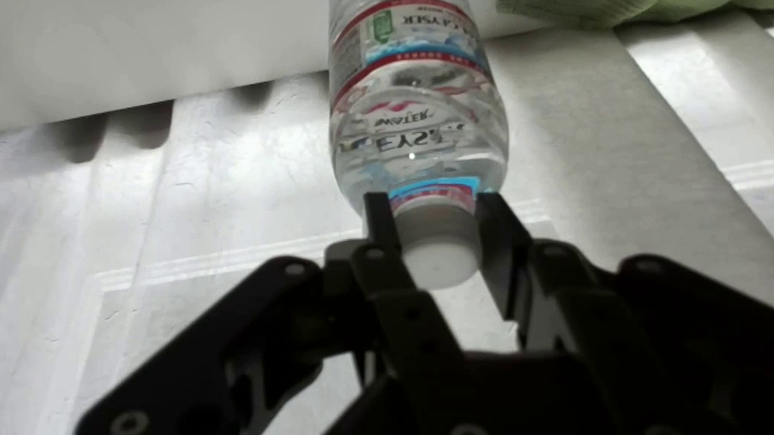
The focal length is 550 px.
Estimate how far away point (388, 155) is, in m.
0.18
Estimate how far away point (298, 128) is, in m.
0.40
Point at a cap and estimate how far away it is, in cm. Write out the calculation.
Pixel: (436, 225)
Opposite edges: (431, 203), (449, 286)
Size in pixels = √((449 − 431)² + (286 − 203)²) = 85 px
Physical size ≈ 2.5 cm
Distance = focal length × physical size ÷ size in pixels = 550 × 2.5 ÷ 85 = 16.2 cm
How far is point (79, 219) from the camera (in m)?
0.41
